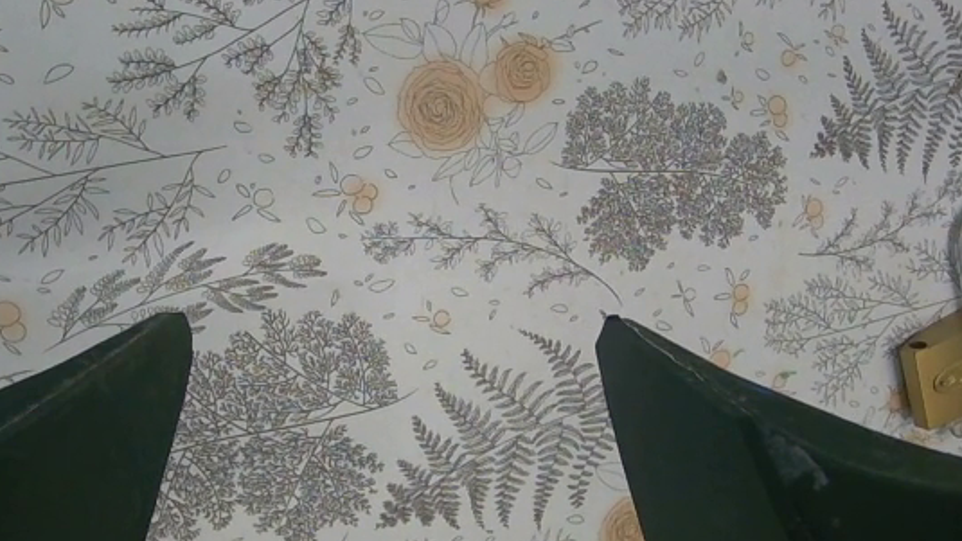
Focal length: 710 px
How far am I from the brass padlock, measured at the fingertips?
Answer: 38.7 centimetres
